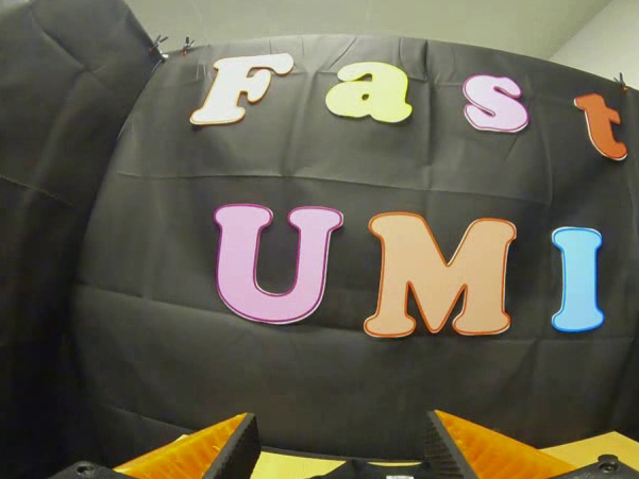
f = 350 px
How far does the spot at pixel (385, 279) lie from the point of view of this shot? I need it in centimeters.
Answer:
67.5 cm
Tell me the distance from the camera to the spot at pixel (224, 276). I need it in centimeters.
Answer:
73.1 cm
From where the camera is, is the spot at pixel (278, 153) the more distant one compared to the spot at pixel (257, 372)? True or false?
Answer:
true
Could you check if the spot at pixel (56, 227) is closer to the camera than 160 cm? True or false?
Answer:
true
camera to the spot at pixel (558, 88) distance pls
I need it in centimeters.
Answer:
72.6 cm
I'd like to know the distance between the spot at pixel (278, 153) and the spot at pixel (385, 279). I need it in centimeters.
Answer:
44.4 cm
